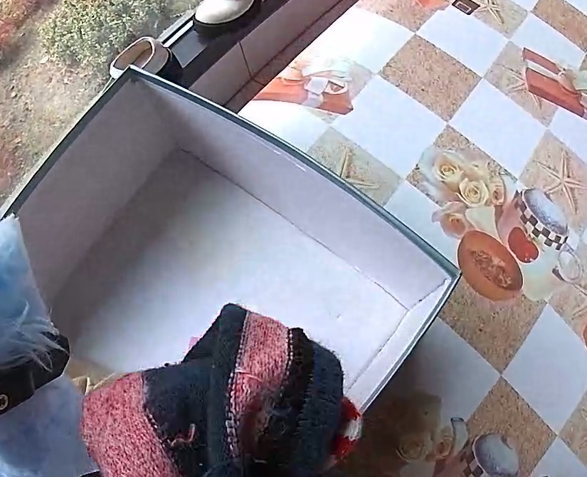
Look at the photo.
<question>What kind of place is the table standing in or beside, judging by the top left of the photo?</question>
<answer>Beside a window, with plants outside</answer>
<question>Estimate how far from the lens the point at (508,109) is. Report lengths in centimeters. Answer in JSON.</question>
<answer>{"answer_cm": 31.7}</answer>
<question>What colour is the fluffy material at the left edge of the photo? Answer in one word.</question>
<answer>Blue</answer>
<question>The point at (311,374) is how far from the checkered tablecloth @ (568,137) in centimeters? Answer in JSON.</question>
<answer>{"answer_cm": 33.7}</answer>
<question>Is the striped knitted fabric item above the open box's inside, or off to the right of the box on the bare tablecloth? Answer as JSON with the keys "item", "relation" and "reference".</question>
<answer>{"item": "striped knitted fabric item", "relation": "above the inside of", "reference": "open box"}</answer>
